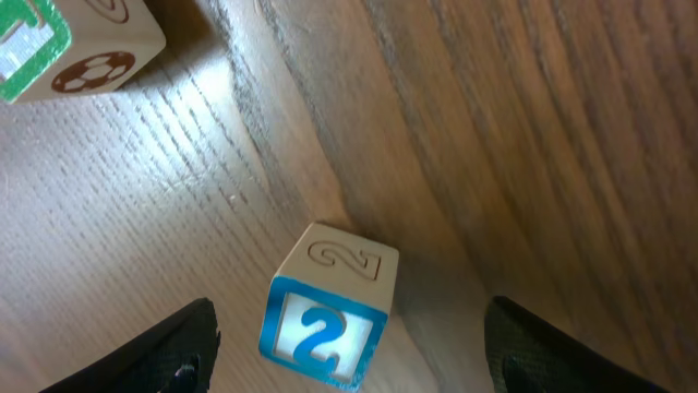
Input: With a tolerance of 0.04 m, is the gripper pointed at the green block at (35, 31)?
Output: nope
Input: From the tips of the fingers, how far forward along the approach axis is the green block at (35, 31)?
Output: About 0.012 m along the axis.
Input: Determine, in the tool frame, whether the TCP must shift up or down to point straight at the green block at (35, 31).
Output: You'd move up.
